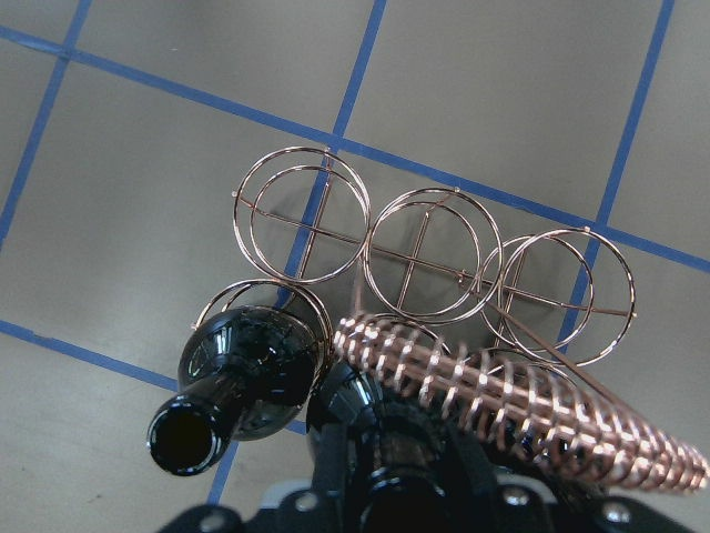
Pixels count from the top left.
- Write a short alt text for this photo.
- Dark bottles in a copper-coloured wire rack, seen from above
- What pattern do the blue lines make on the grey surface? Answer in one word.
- Grid
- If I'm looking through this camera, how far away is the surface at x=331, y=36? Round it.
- roughly 0.44 metres
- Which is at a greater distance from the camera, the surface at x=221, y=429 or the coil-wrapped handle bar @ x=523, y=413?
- the surface at x=221, y=429
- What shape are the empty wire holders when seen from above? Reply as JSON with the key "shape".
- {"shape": "circle"}
